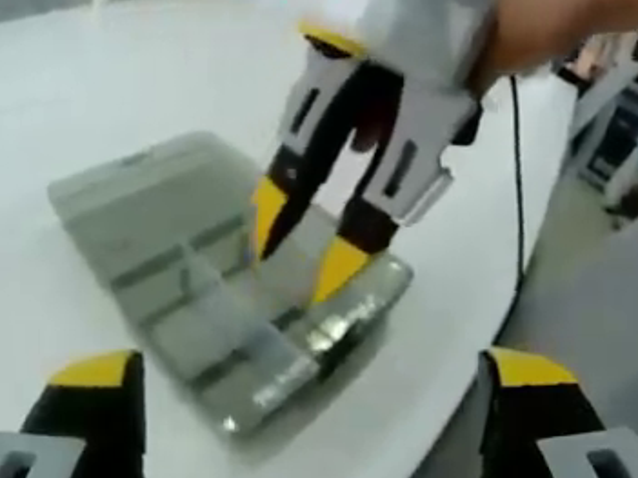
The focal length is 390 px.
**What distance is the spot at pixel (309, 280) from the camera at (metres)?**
Its depth is about 0.296 m.

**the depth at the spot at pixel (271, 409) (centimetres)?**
Depth: 21.6 cm.

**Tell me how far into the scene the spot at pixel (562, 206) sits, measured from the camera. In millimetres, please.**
Depth: 2092 mm.

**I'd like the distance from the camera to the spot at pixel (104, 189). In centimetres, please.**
28.0 cm from the camera.

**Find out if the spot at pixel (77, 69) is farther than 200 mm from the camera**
yes

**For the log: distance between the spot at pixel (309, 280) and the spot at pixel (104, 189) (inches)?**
It's about 7.2 in.

